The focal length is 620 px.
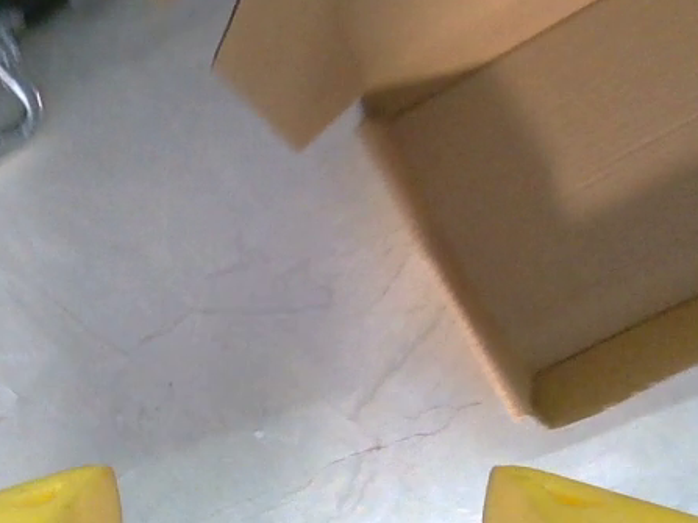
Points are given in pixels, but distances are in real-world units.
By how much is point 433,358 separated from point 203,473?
0.115m

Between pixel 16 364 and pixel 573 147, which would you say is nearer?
pixel 16 364

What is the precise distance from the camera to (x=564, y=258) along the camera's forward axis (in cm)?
28.9

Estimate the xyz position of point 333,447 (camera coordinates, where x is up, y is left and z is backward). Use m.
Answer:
(-0.083, 0.007, -0.274)

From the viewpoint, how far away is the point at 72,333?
255 mm

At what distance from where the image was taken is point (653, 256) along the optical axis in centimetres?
29.1

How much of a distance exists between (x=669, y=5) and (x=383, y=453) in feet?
0.776

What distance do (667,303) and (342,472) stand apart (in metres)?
0.169

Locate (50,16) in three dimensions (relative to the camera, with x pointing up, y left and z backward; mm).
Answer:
(109, 132, -261)

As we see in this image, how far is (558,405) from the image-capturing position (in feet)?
0.876

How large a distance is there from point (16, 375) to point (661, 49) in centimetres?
31.6

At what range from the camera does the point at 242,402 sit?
267mm

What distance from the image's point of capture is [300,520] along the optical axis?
26.9cm

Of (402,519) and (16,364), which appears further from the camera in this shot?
(402,519)

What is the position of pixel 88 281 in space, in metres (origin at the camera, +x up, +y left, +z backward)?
(-0.009, 0.113, -0.258)

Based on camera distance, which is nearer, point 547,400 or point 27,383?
point 27,383

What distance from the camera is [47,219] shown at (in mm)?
256

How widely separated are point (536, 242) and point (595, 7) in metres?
0.107

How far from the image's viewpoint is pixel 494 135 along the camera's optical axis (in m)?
0.283

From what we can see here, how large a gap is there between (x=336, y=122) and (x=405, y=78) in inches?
1.84

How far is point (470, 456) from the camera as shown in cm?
28.6
